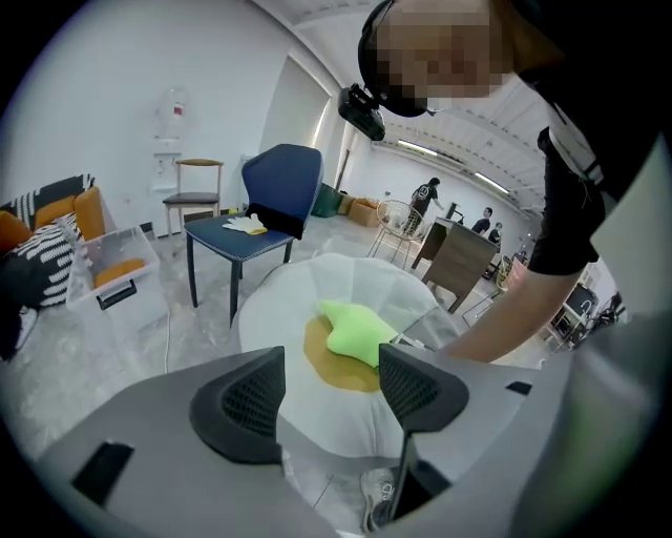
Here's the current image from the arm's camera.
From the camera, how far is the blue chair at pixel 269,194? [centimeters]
69 cm.
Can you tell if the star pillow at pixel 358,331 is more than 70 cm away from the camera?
No.
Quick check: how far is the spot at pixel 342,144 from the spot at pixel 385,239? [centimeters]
273 cm.
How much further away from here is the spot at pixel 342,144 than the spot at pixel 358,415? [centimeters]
308 cm.
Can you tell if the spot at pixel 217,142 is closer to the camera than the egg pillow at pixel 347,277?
No.
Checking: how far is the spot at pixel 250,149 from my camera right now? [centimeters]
159 cm.
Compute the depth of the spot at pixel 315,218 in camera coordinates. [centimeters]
284 cm.
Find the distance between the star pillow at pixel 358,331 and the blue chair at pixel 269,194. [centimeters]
71 cm.
